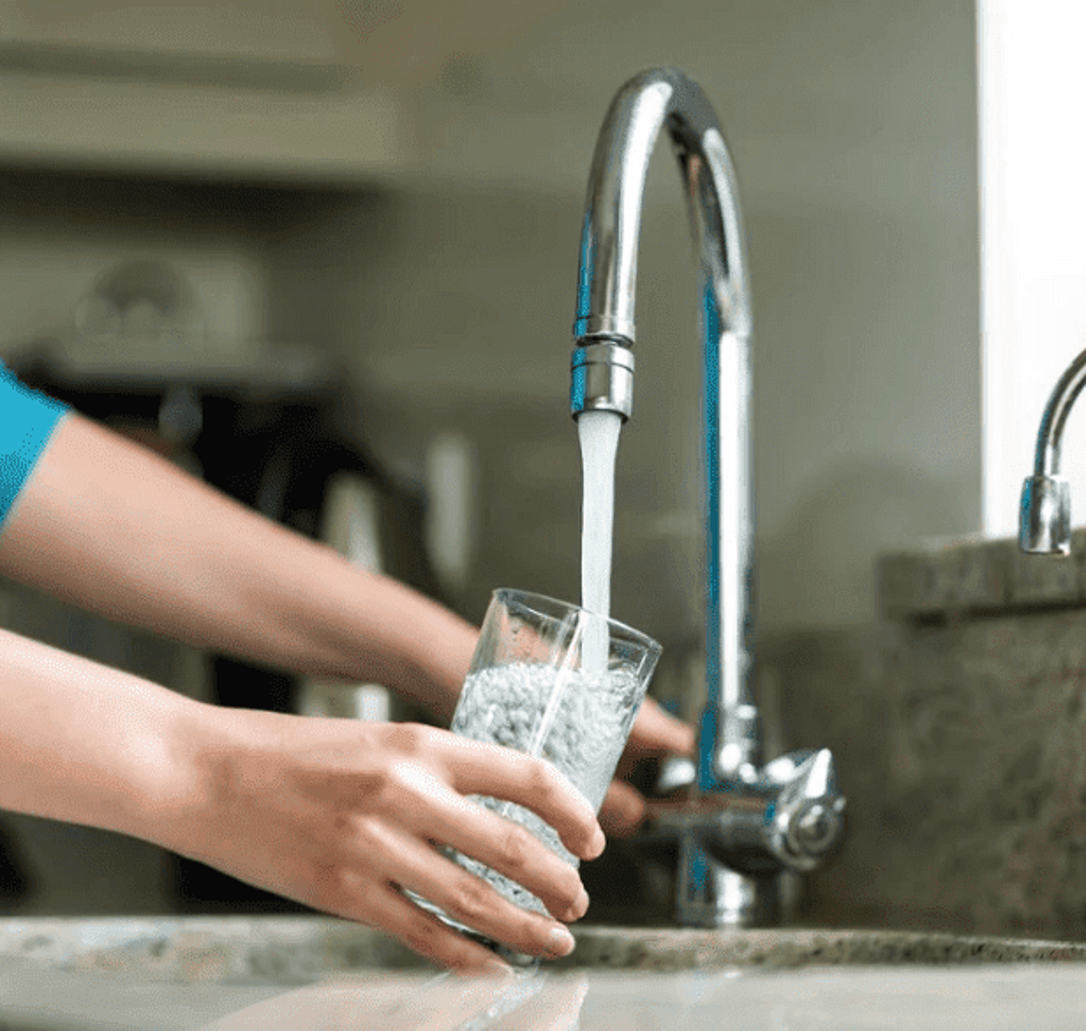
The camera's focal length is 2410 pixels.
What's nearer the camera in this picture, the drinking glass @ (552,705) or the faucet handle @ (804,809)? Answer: The drinking glass is nearer.
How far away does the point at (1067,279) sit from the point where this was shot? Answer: Estimated at 1.281 m.
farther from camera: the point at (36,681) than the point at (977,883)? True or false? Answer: false
